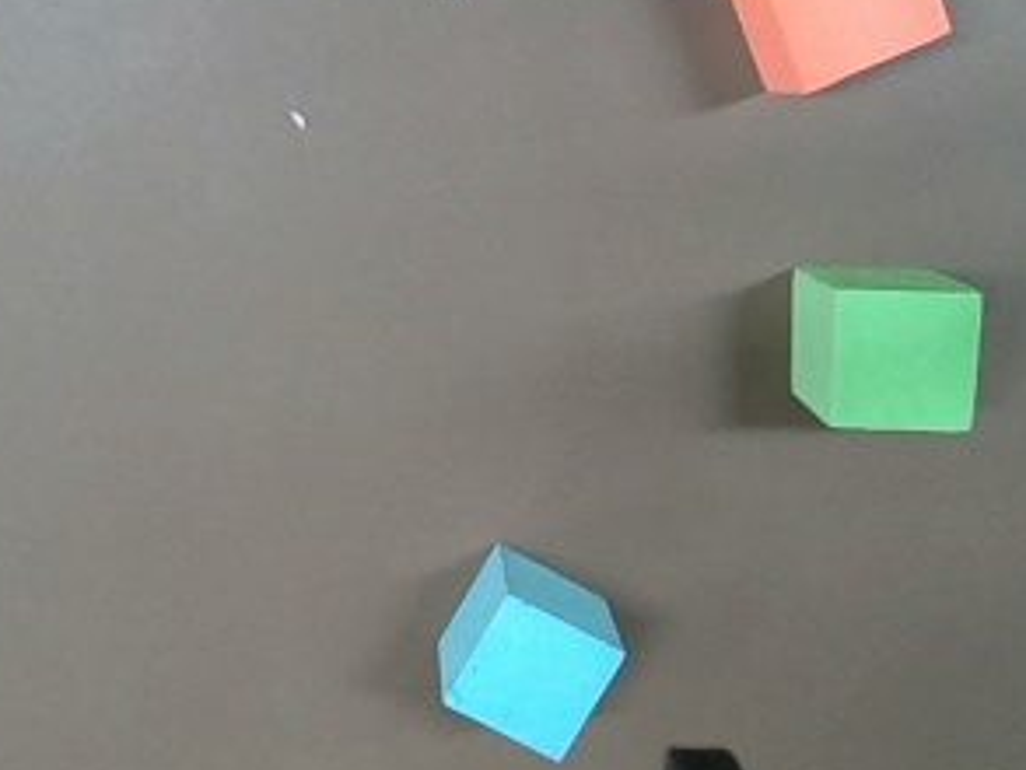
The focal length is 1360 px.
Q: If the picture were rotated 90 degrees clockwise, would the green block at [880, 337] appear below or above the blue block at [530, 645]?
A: below
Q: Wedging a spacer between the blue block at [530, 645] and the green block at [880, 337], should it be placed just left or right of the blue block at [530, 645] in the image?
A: right
